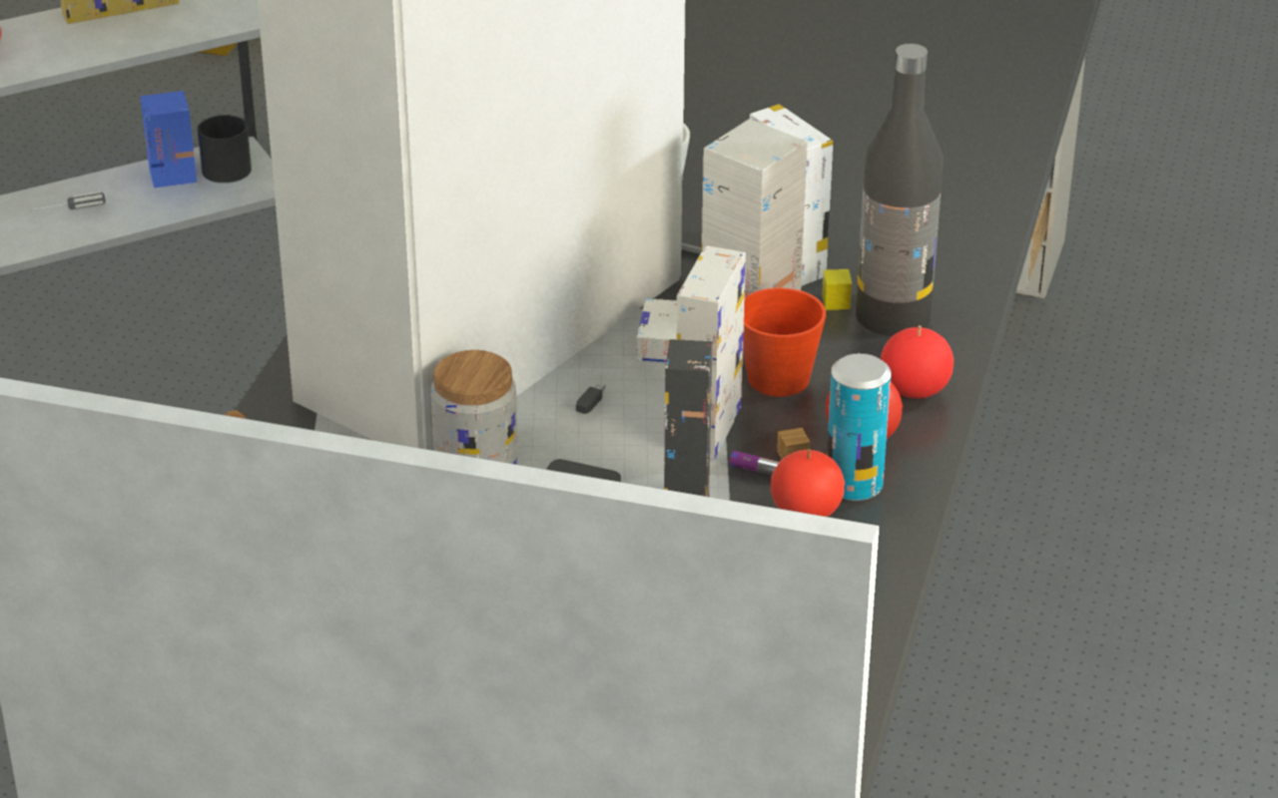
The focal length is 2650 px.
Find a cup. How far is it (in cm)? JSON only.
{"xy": [781, 339], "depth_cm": 252.2}
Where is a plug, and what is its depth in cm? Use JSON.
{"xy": [590, 398], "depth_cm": 255.1}
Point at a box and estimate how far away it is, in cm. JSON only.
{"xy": [688, 417], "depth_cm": 233.2}
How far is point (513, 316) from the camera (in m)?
2.519
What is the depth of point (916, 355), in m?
2.532
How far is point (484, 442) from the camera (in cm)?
241.7
